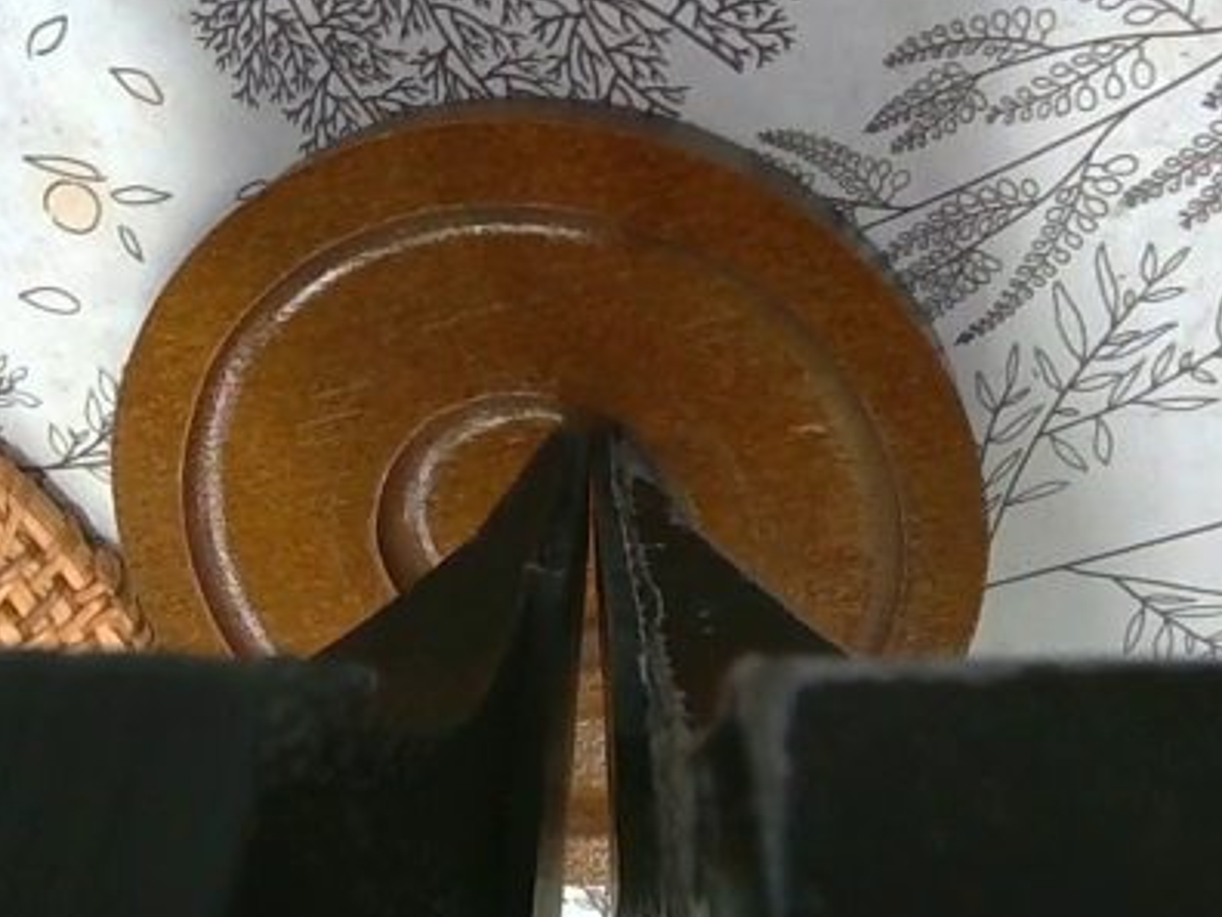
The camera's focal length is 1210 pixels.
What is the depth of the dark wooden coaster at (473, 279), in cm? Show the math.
Real span ~ 9.9 cm
Edge pixels: (128, 379), (948, 379)
Span in the image = 948 - 128 = 820 px
Distance = focal length * real span / span in the image = 1210 * 9.9 / 820 = 14.6 cm
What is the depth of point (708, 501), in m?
0.15
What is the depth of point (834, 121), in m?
0.14
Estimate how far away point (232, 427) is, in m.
0.15
